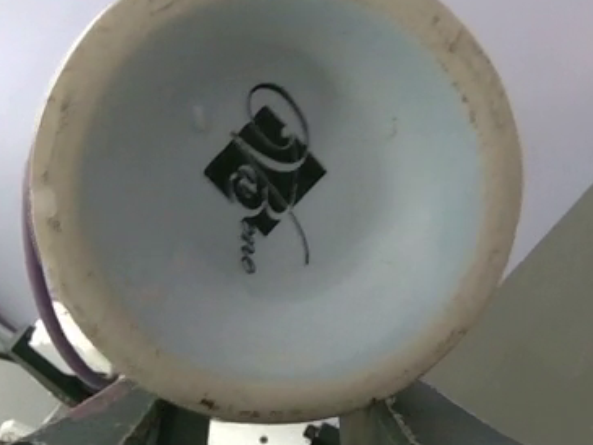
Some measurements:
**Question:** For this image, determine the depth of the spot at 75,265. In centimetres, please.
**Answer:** The depth is 8.0 centimetres.

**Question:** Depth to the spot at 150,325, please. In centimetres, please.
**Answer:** The camera is 8.4 centimetres from the spot at 150,325.

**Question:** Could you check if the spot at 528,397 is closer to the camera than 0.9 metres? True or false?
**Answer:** True.

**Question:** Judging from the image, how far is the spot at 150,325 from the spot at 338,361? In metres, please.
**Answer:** 0.026 metres

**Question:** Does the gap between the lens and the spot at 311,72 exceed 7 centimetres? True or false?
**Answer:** True.

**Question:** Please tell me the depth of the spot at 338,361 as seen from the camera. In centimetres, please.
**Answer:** Somewhere near 8.8 centimetres.

